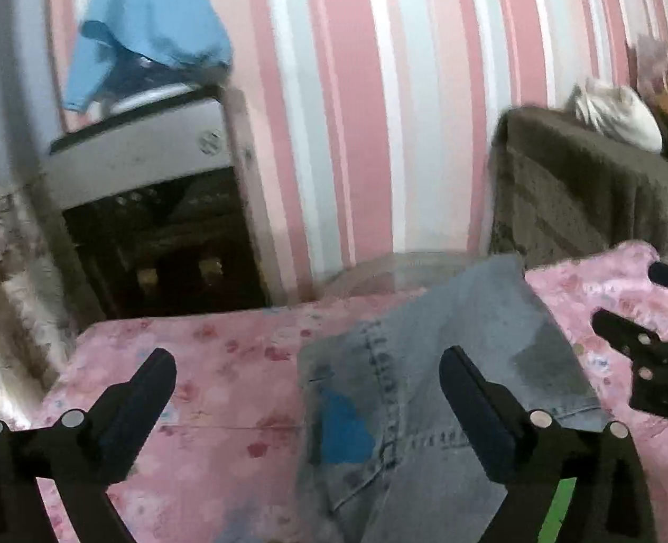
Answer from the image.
distance the surface at (338, 63) to the pink floral quilt at pixel (210, 398): 72.4 centimetres
farther of the surface at (338, 63) and the pink floral quilt at pixel (210, 398): The surface at (338, 63)
the surface at (172, 412) depth: 27.9 centimetres
farther one between the surface at (121, 420) and the surface at (426, 131): The surface at (426, 131)
lens-to-surface at (538, 126) distance: 59.8 centimetres
